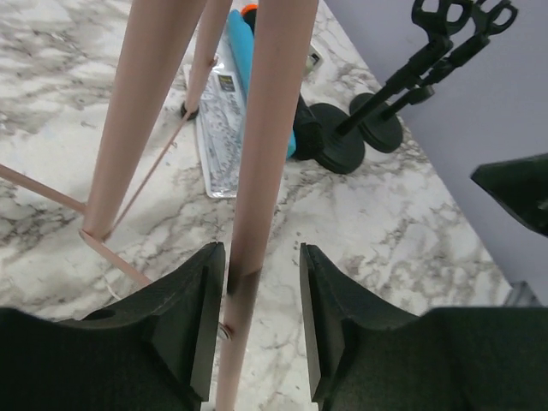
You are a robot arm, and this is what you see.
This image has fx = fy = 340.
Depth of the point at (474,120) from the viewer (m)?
around 0.579 meters
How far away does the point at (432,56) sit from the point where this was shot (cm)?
around 35.4 centimeters
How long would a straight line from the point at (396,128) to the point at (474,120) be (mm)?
around 140 millimeters
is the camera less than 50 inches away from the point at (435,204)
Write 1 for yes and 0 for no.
1
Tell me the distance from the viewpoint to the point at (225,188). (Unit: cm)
around 35.4 centimeters
